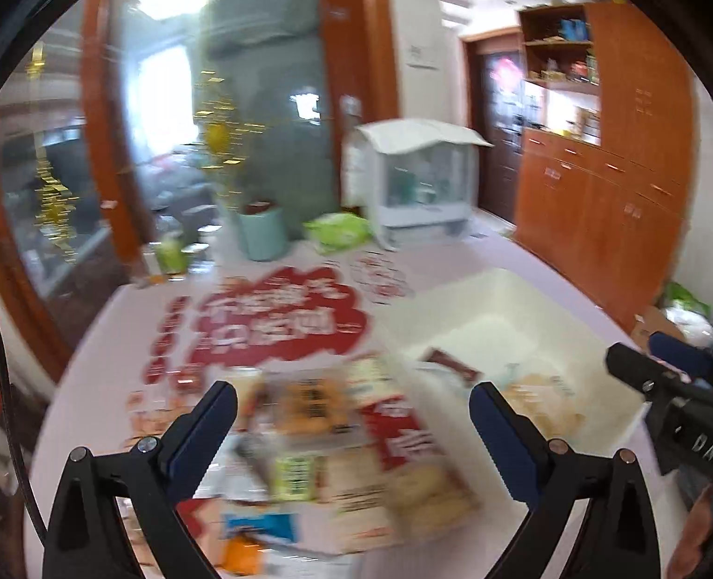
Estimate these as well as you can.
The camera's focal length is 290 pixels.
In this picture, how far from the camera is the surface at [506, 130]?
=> 94 in
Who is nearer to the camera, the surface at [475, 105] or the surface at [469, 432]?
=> the surface at [469, 432]
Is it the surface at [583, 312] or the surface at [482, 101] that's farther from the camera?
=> the surface at [482, 101]
